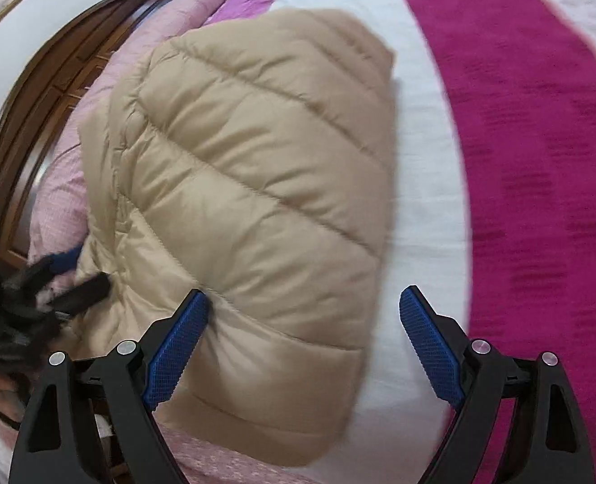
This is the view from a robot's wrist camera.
Q1. What's the spatial distance between the beige puffer jacket at (252, 185) and pixel (425, 423)?
A1. About 0.153 metres.

Q2. Quick sanity check: the beige puffer jacket at (252, 185) more than 0.05 metres out from the camera? Reply YES or NO.
A2. YES.

Q3. How far off is pixel (171, 79) from pixel (202, 85)?
A3. About 0.022 metres.

Q4. How far does pixel (506, 230) lie from the point of view of this shot?
A4. About 0.130 metres.

